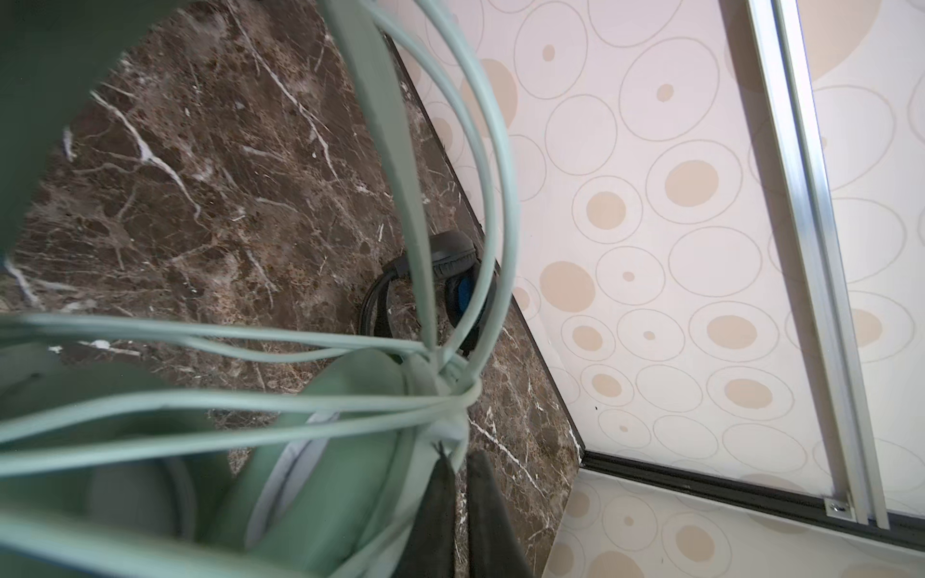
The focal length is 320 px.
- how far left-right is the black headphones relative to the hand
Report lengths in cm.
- About 0.5 centimeters left, I think.
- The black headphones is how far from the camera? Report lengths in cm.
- The camera is 41.2 centimeters from the black headphones.
